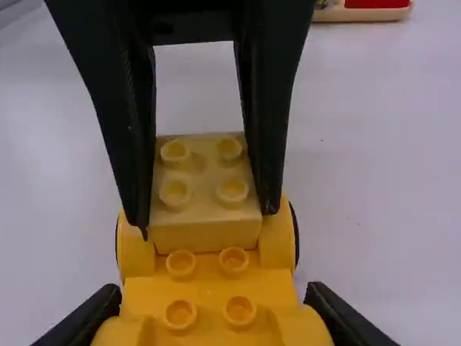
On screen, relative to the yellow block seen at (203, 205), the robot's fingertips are lower.
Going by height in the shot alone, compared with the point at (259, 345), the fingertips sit higher.
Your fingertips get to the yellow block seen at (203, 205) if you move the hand 0.4 centimeters left, 2.8 centimeters up and 1.0 centimeters forward.
